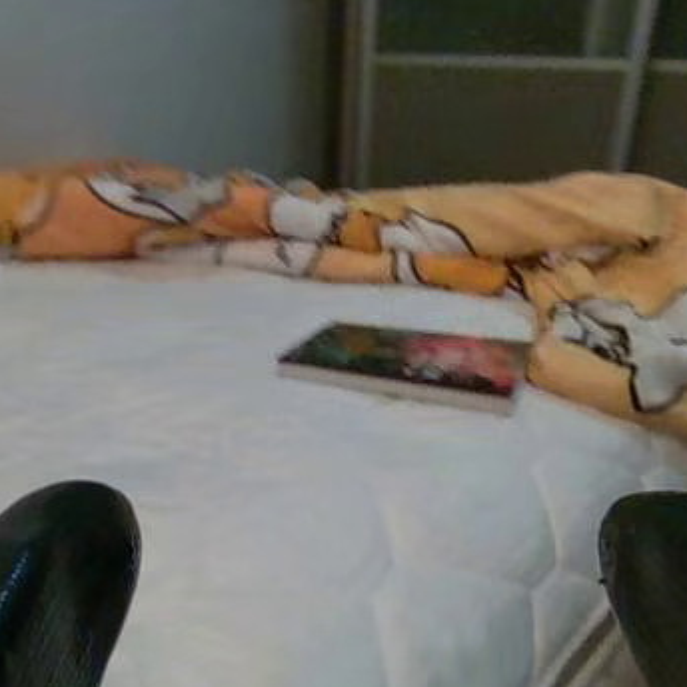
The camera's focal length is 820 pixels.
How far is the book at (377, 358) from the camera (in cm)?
73.6
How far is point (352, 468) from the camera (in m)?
0.58
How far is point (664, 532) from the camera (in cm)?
9.1
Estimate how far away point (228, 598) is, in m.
0.45
